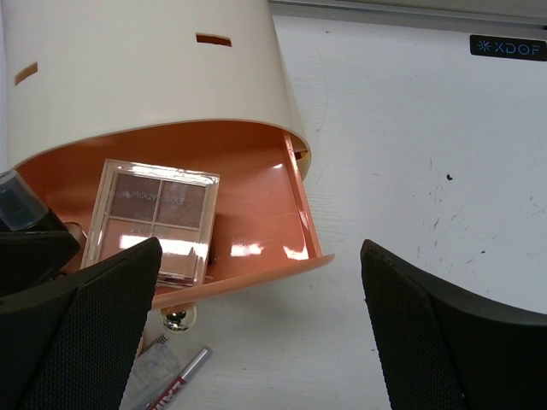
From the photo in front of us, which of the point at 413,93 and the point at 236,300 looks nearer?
the point at 236,300

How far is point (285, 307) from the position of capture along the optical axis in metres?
0.401

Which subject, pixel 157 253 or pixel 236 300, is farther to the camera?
pixel 236 300

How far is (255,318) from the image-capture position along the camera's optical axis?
0.399 metres

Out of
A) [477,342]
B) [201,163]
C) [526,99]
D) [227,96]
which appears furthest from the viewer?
[526,99]

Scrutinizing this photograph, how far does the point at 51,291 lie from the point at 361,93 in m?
0.455

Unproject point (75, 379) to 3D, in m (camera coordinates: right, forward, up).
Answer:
(-0.051, 0.086, -0.044)

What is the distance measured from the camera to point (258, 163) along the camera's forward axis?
0.252 m

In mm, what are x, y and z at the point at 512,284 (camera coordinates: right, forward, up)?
(293, 406, -91)

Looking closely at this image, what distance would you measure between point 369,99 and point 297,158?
0.259m

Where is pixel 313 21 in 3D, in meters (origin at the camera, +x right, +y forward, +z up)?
(0.058, 0.488, 0.277)

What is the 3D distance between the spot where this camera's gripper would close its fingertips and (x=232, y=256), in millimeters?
90

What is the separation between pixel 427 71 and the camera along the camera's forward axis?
1.540 ft

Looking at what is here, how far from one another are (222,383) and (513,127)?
1.641 ft

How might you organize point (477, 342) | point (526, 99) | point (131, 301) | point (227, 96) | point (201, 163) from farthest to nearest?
point (526, 99) > point (201, 163) > point (227, 96) > point (131, 301) > point (477, 342)

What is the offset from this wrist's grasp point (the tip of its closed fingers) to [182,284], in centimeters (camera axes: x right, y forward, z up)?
(-4.4, 3.6, -2.5)

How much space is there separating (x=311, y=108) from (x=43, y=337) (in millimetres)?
431

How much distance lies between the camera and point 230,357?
1.278 feet

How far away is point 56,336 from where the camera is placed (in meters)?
0.078

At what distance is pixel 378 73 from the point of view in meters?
0.469

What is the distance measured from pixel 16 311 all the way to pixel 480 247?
468mm

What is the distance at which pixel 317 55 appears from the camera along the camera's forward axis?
0.475 metres

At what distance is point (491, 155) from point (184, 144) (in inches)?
16.02

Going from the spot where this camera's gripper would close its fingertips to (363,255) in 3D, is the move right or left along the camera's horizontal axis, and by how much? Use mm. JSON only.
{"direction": "right", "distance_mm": 45}

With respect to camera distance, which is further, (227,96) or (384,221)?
(384,221)

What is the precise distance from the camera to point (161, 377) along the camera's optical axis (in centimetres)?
36.5

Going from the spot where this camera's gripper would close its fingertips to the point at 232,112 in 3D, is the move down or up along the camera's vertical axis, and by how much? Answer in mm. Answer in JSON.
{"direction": "up", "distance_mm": 73}
